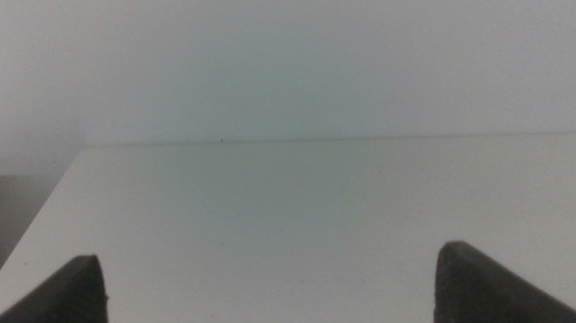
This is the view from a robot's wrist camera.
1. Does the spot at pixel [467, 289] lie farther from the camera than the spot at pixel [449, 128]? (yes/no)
No.
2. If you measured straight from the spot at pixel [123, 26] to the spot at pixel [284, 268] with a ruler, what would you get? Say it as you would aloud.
Thirty-three centimetres.
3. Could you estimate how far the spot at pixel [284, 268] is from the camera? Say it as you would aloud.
Forty-four centimetres.
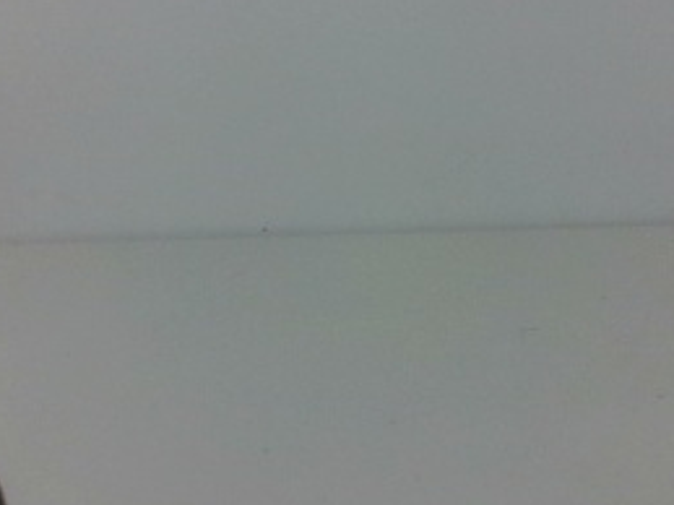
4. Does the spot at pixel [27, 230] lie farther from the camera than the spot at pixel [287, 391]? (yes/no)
Yes.
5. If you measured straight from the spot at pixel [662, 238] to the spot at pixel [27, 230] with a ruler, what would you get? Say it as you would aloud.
Thirty-five centimetres.
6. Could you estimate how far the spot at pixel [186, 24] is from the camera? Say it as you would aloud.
Sixty-one centimetres.
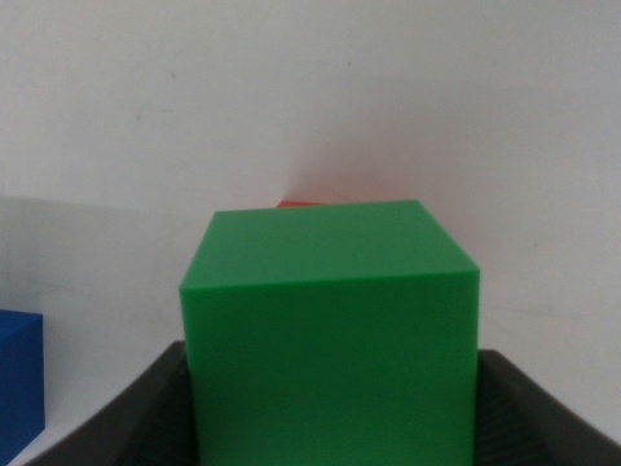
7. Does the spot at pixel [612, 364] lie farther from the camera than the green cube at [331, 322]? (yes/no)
Yes.
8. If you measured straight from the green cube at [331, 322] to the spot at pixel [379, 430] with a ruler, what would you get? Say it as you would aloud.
Two centimetres.
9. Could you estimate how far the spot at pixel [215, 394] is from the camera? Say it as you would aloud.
Ten centimetres.
